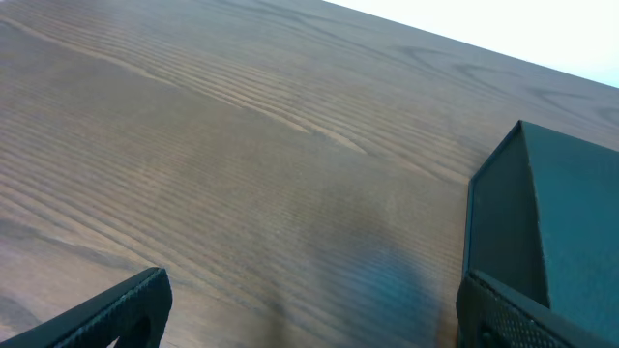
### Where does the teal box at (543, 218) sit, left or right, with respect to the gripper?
Confirmed: right.

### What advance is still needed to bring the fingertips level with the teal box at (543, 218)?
Estimated 8.0 cm.

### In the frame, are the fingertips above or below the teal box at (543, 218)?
The fingertips appear below the teal box at (543, 218) in the frame.

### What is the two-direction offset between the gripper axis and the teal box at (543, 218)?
It's 13.4 cm to the right and 3.0 cm down.

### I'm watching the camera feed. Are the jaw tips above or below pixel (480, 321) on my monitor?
In the camera image, the jaw tips are above pixel (480, 321).

